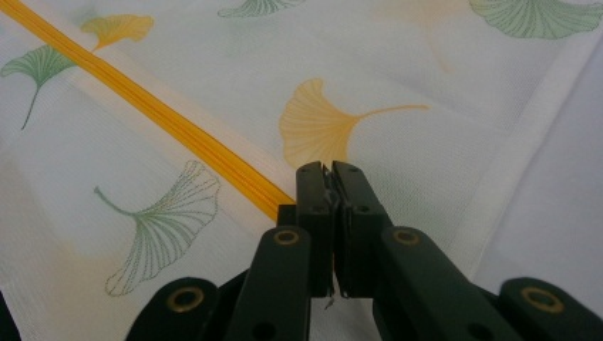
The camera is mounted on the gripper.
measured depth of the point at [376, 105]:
13.2 cm
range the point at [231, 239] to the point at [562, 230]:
11.3 cm
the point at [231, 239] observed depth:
11.5 cm
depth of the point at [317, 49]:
15.1 cm
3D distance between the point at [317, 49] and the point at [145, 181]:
10.0 cm
